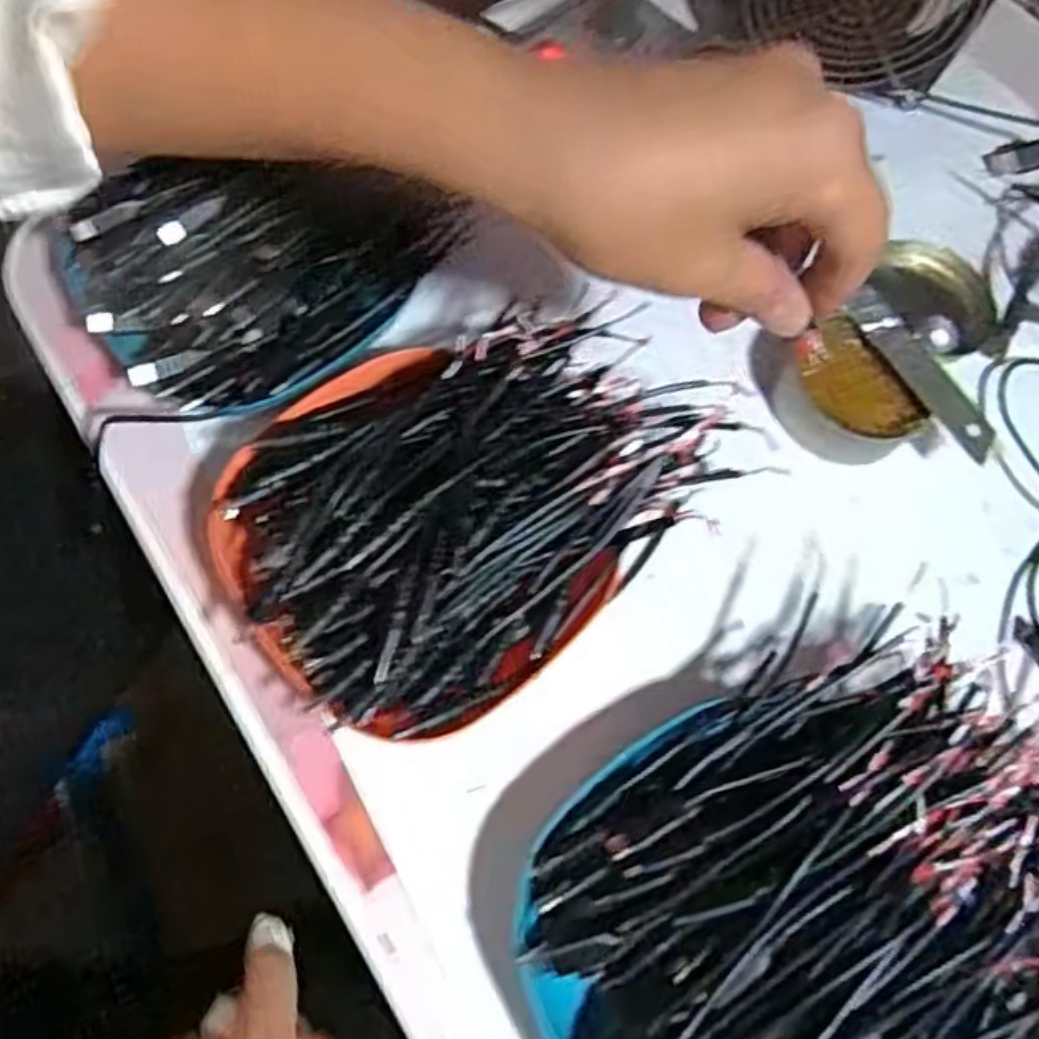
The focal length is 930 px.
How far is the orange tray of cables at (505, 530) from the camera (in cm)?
36.6
